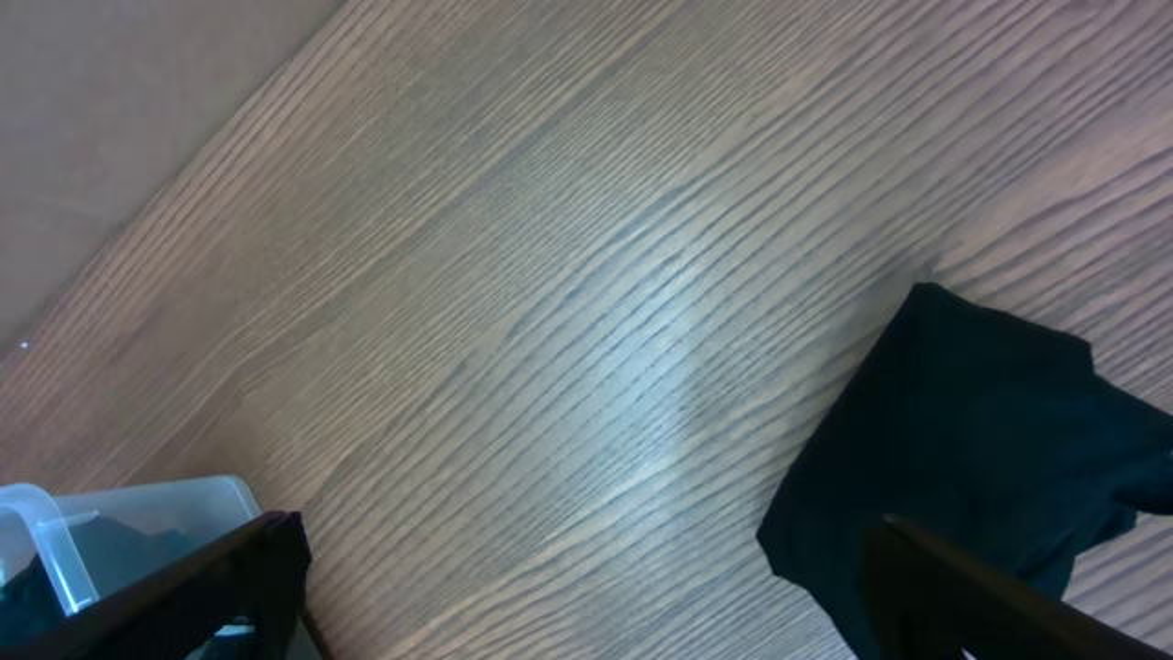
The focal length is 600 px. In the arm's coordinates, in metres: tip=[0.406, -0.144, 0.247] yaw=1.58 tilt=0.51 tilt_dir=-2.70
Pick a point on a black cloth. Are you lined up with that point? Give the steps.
Black cloth: at (979, 439)
Spot straight below the gripper: (685, 400)
Offset right in the picture: about 0.141 m
Offset up in the picture: about -0.012 m
Picture right, in the arm's axes = (cos(yaw), sin(yaw)) = (cos(1.58), sin(1.58)) = (-0.009, 1.000)
Picture up, in the arm's axes = (-sin(yaw), cos(yaw)) = (-1.000, -0.009)
Move = offset right * picture right + offset up * picture up = 0.141 * (-0.009, 1.000) + (-0.012) * (-1.000, -0.009) = (0.011, 0.141) m
New position = tip + move = (0.406, -0.144) + (0.011, 0.141) = (0.417, -0.003) m
Length of the move = sqrt(0.011^2 + 0.141^2) = 0.141 m
Lined up (within 0.02 m)? 0.141 >= 0.02, so no
